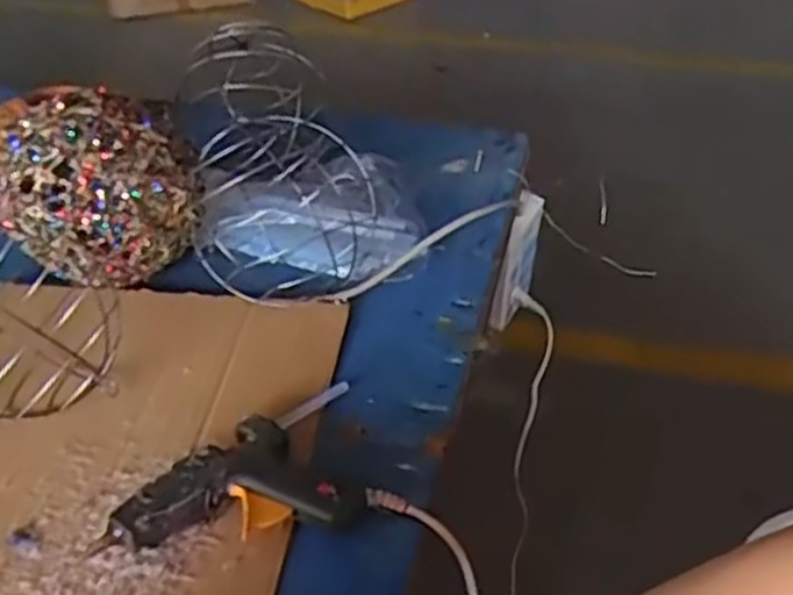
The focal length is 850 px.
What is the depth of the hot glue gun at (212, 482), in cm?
54.3
